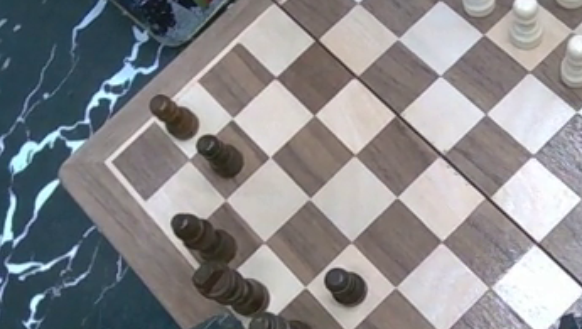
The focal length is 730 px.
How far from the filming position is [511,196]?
0.321m

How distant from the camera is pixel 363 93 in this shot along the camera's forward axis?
0.364 metres

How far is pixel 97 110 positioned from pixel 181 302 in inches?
5.51

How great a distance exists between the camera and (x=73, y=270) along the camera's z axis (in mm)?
411

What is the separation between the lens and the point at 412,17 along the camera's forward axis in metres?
0.370

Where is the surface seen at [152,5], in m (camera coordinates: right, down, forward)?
(-0.068, -0.080, 0.407)

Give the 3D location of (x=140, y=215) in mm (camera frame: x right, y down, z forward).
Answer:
(-72, 26, 381)

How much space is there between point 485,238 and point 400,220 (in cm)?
4.0

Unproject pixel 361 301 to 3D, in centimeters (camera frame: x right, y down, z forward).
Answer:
(3.2, 6.2, 32.7)

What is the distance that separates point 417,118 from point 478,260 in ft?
0.249

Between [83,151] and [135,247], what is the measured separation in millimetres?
63

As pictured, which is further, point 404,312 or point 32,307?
point 32,307

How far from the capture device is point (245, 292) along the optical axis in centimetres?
32.1

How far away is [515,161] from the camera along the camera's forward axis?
12.85 inches

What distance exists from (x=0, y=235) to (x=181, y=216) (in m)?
0.156

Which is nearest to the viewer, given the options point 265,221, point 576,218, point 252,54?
point 576,218

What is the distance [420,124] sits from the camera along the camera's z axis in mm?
348

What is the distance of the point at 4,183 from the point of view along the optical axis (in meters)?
0.446

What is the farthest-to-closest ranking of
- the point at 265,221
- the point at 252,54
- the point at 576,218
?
the point at 252,54, the point at 265,221, the point at 576,218

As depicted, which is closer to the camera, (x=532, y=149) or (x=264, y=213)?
(x=532, y=149)

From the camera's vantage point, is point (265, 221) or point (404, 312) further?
point (265, 221)

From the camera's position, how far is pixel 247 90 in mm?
386

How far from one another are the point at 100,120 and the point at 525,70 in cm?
23.8
